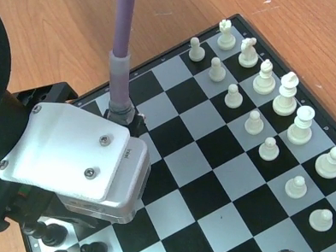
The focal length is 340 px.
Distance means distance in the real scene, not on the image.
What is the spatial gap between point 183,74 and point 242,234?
0.161 metres

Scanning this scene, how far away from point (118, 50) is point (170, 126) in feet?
0.531

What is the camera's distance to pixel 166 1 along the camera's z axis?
0.410 metres

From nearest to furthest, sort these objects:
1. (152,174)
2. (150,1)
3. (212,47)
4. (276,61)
(152,174), (276,61), (212,47), (150,1)

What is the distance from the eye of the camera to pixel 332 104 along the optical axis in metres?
0.304

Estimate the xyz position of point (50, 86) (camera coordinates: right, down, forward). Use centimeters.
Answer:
(-8.0, -2.7, 23.0)

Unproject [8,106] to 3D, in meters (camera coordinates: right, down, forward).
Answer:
(-0.088, -0.011, 0.185)

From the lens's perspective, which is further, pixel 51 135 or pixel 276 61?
pixel 276 61

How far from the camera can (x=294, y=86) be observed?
10.20 inches

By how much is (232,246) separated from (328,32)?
236 mm

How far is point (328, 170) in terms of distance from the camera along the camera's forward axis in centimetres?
25.2

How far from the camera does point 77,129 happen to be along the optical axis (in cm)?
17.6

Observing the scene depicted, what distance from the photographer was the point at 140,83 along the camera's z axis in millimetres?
339

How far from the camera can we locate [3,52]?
4.40 inches

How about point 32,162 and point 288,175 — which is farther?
point 288,175

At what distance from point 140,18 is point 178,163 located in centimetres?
20.1

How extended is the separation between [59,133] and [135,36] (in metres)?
0.243

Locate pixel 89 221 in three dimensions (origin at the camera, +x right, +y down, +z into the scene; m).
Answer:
(-0.059, 0.072, 0.246)

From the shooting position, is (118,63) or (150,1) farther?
(150,1)

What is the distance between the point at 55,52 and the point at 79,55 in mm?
33

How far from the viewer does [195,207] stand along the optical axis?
0.268 metres

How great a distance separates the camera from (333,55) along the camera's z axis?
0.329m

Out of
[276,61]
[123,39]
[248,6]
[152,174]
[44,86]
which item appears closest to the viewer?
[123,39]
